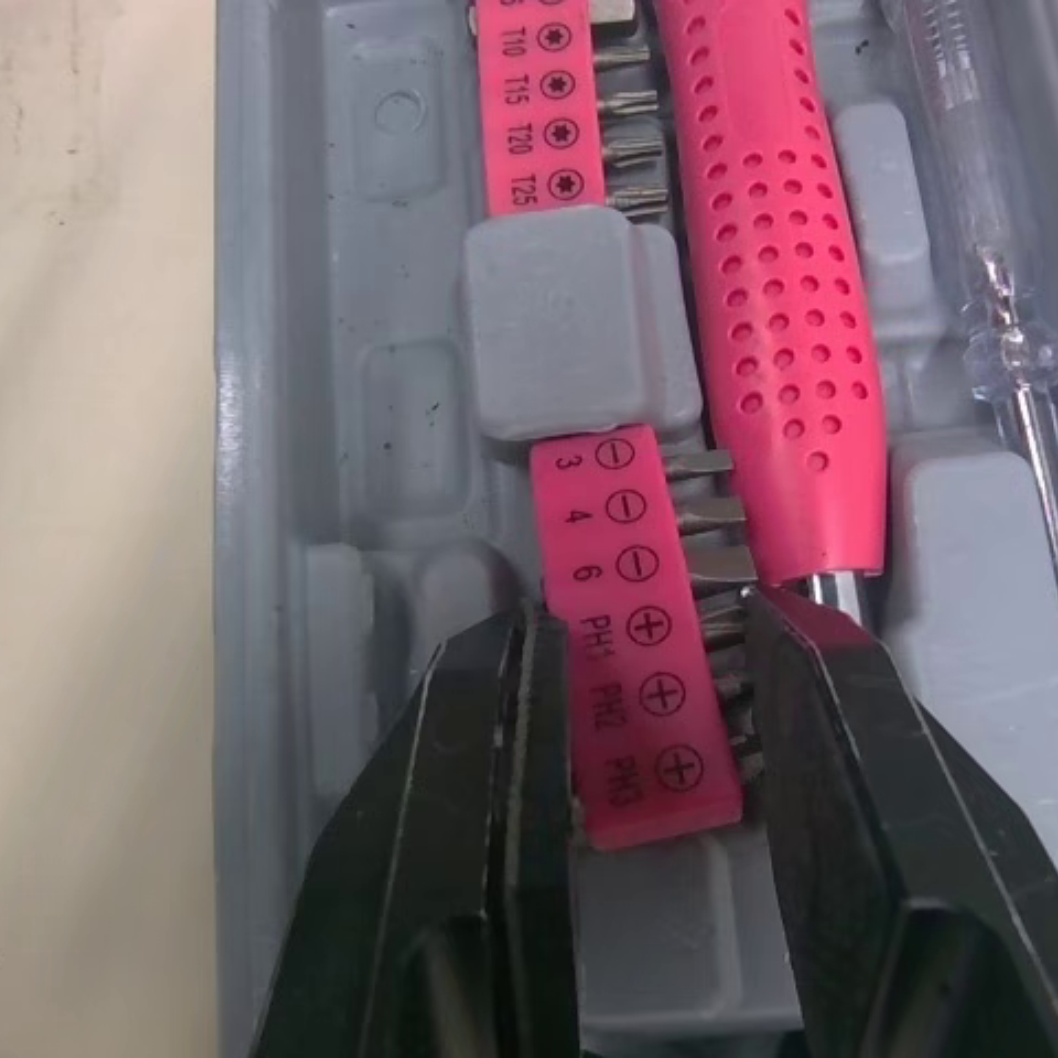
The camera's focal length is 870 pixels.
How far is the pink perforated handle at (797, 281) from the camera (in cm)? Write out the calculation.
Real size ~ 2.1 cm
Endpoints: (696, 295), (860, 274)
Size in the image = sqrt((860 - 696)**2 + (295 - 274)**2) = 165 px
Depth = focal length * real size / size in the image = 870 * 2.1 / 165 = 11.1 cm
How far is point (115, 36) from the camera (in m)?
0.148
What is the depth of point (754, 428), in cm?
10.6
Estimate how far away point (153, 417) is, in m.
0.133
